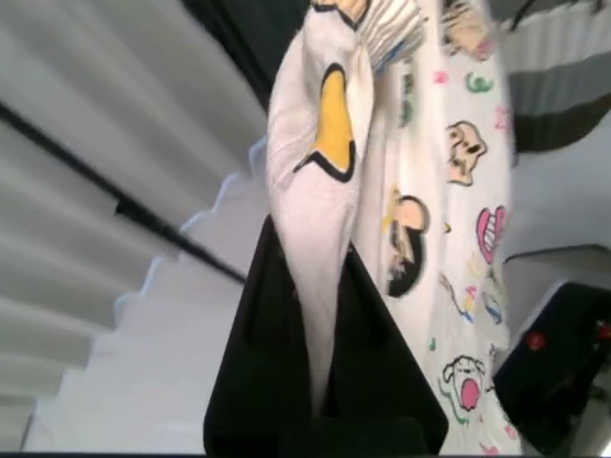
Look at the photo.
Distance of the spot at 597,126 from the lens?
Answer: Roughly 118.6 centimetres from the viewpoint.
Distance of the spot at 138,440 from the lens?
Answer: Roughly 127.9 centimetres from the viewpoint.
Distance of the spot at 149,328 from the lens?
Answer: Roughly 144.8 centimetres from the viewpoint.
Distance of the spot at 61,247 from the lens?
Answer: Roughly 122.9 centimetres from the viewpoint.
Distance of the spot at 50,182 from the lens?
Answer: Roughly 110.8 centimetres from the viewpoint.
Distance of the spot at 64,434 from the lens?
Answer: Roughly 138.3 centimetres from the viewpoint.
